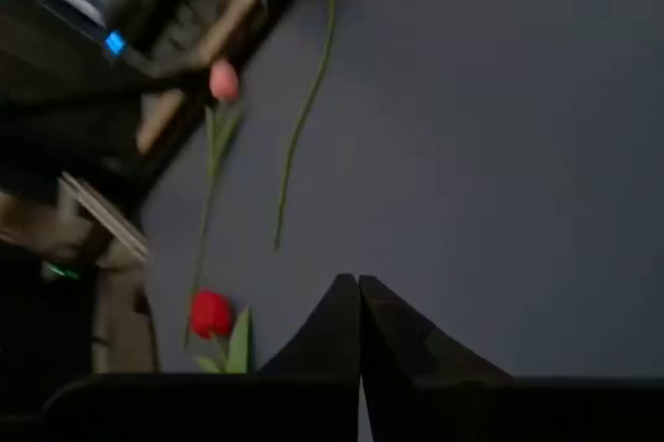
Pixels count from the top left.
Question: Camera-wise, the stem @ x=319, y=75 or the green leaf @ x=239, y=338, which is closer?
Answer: The green leaf

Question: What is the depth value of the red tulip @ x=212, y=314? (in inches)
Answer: 13.4 inches

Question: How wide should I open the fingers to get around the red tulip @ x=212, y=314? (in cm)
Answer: 3.4 centimeters

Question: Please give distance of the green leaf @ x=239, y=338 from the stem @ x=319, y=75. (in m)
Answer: 0.260 meters

